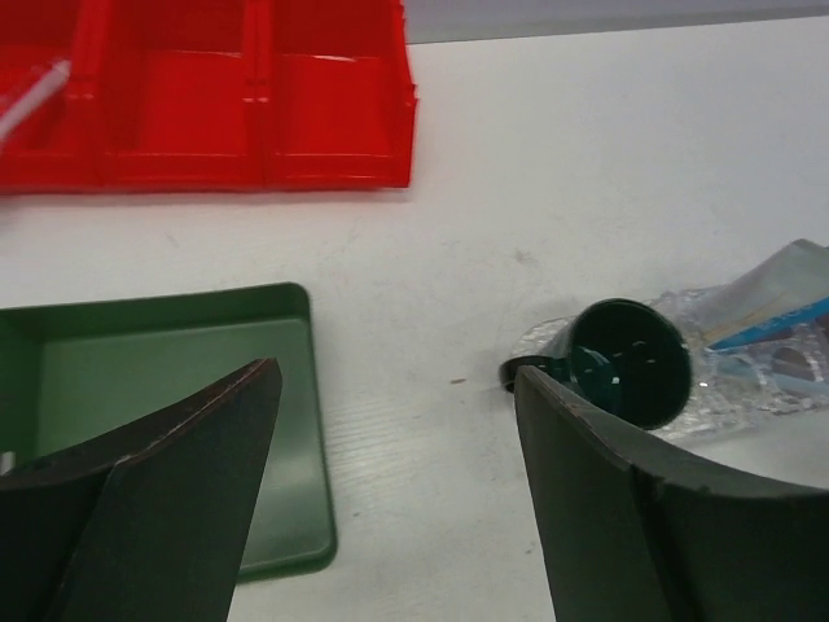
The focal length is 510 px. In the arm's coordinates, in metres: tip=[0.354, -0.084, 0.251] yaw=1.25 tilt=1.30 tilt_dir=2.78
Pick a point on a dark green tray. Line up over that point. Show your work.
Dark green tray: pixel (84, 368)
Spot straight below the gripper: (355, 471)
Gap right in the image ≈ -0.198 m
Gap up in the image ≈ 0.064 m
Image right, in the arm's axes = (cos(yaw), sin(yaw)) = (cos(1.25), sin(1.25)) = (0.315, 0.949)
Image up, in the arm's axes = (-sin(yaw), cos(yaw)) = (-0.949, 0.315)
Move = gap right × image right + gap up × image up = -0.198 × (0.315, 0.949) + 0.064 × (-0.949, 0.315) = (-0.123, -0.168) m
New position = tip + move = (0.354, -0.084) + (-0.123, -0.168) = (0.231, -0.252) m
Distance to move = √((-0.123)² + (-0.168)²) = 0.208 m
Lined up already (within 0.02 m)? 0.208 ≥ 0.02, so no
